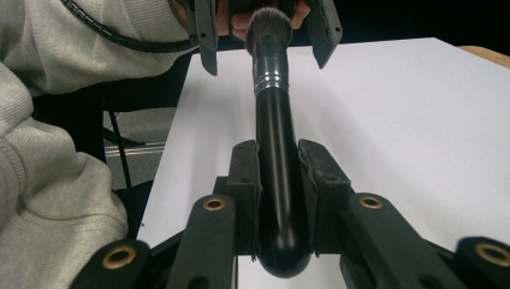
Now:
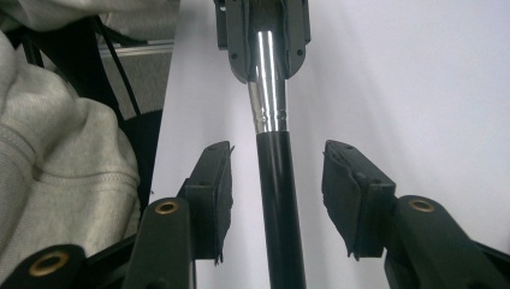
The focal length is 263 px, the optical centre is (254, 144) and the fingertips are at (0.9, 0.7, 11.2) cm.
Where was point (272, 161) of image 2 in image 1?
[271, 140]
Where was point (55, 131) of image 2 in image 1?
[52, 166]
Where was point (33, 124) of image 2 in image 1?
[32, 148]
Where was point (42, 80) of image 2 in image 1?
[50, 126]
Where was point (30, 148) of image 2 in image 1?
[23, 170]
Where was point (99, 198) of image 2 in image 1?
[82, 237]
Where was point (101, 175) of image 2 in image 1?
[89, 217]
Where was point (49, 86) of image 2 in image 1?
[56, 131]
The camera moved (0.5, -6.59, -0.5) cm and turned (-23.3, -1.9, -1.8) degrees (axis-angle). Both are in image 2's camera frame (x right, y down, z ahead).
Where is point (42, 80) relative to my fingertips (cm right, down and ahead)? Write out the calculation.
In image 1: (50, 126)
Lens distortion: small
Corrected for the turn = (50, 126) rotated by (23.3, 1.9, 1.8) degrees = (42, 4)
Shift in y = 4 − 80 = -76 px
Pixels from centre = 4 − 144 = -140 px
Depth = (focal length × move down − pixels from centre × move ahead) / shift = (263 × (-6.59) − (-140) × (-0.5)) / (-76) = (-1733.17 − 70) / (-76) = -1803.17 / (-76) = 23.7 cm
Right of the camera ≈ -19.4 cm
Down from the camera ≈ -5.9 cm
Offset = (right, down, depth) − fingertips = (-19.4, -5.9, 23.7) − (0.9, 0.7, 11.2) = (-20.3, -6.6, 12.5) cm
Would closing now pinch that exact spot? no
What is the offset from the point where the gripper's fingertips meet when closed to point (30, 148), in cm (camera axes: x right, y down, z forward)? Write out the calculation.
In image 1: (23, 170)
Lens distortion: small
Corrected for the turn = (23, 170) rotated by (23.3, 1.9, 1.8) degrees = (28, 54)
Shift in y = 54 − 148 = -94 px
Pixels from centre = 54 − 144 = -90 px
Depth = (focal length × move down − pixels from centre × move ahead) / shift = (263 × (-6.59) − (-90) × (-0.5)) / (-94) = (-1733.17 − 45) / (-94) = -1778.17 / (-94) = 18.9 cm
Right of the camera ≈ -16.3 cm
Down from the camera ≈ 0.3 cm
Offset = (right, down, depth) − fingertips = (-16.3, 0.3, 18.9) − (0.9, 0.7, 11.2) = (-17.2, -0.4, 7.7) cm
Would closing now pinch that exact spot? no
